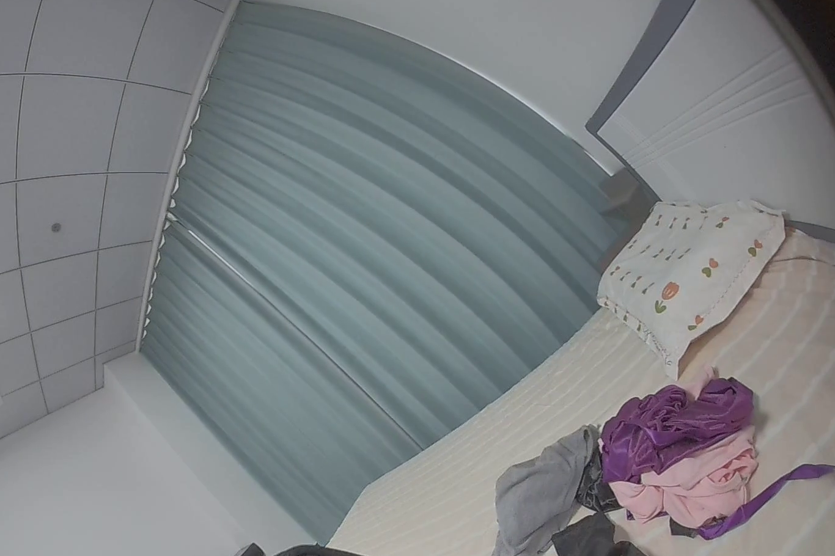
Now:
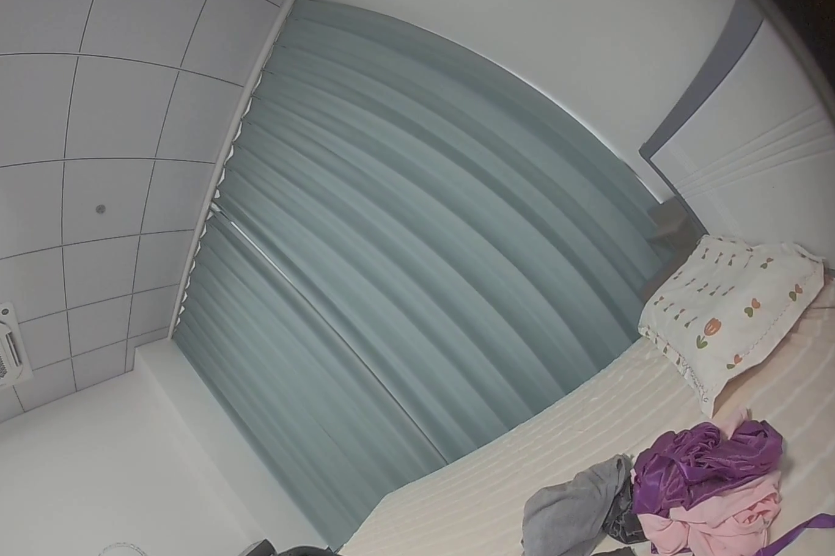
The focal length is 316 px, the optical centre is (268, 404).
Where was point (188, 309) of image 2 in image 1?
[153, 321]
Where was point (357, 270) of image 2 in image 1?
[317, 268]
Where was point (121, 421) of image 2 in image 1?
[96, 440]
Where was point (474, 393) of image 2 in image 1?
[441, 378]
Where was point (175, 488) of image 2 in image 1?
[158, 502]
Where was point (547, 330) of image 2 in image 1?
[507, 311]
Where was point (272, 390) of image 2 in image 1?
[244, 395]
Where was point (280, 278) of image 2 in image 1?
[242, 283]
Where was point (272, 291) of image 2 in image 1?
[235, 296]
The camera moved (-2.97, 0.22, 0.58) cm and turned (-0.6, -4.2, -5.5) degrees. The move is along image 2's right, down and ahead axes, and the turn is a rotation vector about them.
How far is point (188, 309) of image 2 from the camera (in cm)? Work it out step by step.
Same point in image 1: (153, 321)
Lens distortion: small
Without the rotation = (153, 321) rotated by (0.6, 4.2, 5.5) degrees = (187, 310)
Shift in x = 187 - 188 = -1 px, too small to triangulate
Estimated depth: about 309.1 cm
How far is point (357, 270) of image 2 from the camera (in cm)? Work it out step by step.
Same point in image 1: (317, 268)
Lens distortion: too large to triangulate
Estimated depth: about 171.8 cm
